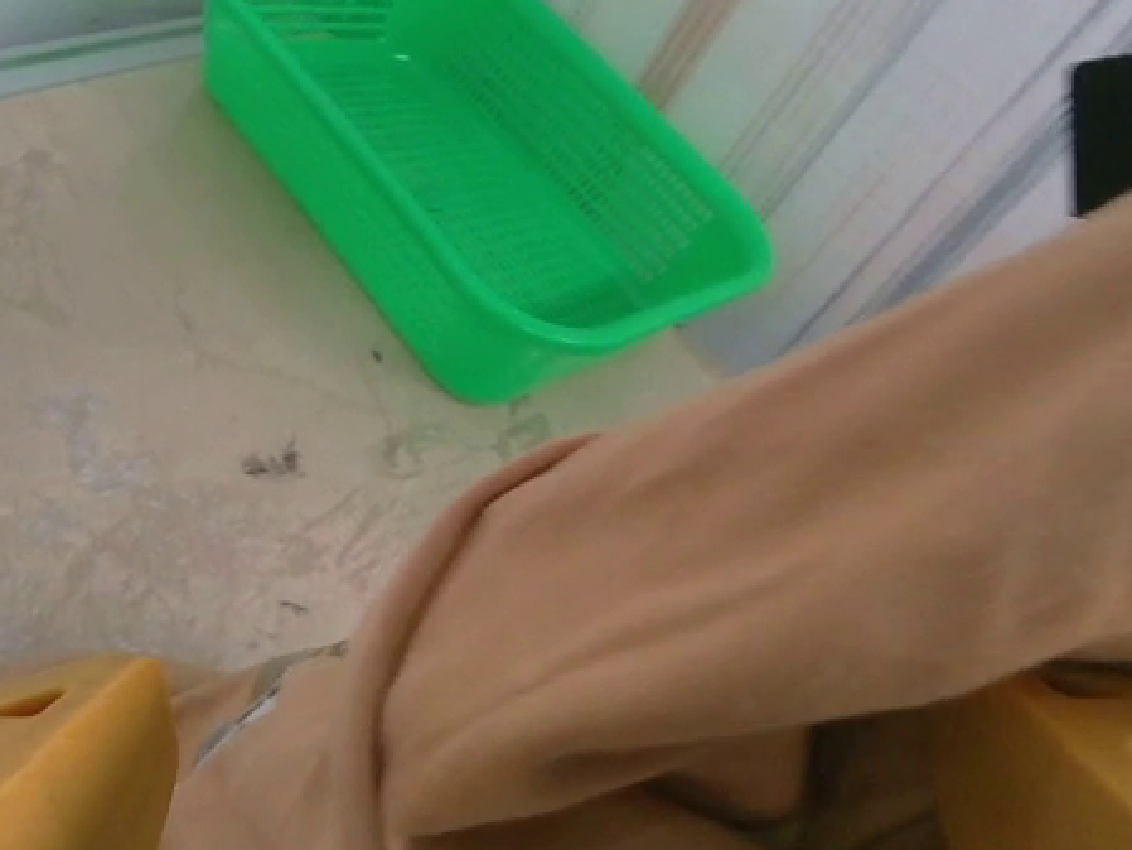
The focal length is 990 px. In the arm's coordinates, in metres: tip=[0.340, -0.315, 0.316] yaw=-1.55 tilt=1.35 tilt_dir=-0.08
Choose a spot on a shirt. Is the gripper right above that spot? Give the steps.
Shirt: at (871, 513)
Going straight down, the gripper lands at: (540, 687)
Offset right in the picture ≈ 0.011 m
Offset up in the picture ≈ 0.000 m
Picture right, in the arm's axes = (cos(yaw), sin(yaw)) = (cos(-1.55), sin(-1.55)) = (0.021, -1.000)
Picture up, in the arm's axes = (-sin(yaw), cos(yaw)) = (1.000, 0.021)
Move = offset right × picture right + offset up × picture up = 0.011 × (0.021, -1.000) + 0.000 × (1.000, 0.021) = (0.000, -0.011) m
New position = tip + move = (0.340, -0.315) + (0.000, -0.011) = (0.340, -0.326) m
Length of the move = √(0.000² + (-0.011)²) = 0.011 m
Lined up (within 0.02 m)? 0.011 < 0.02, so yes
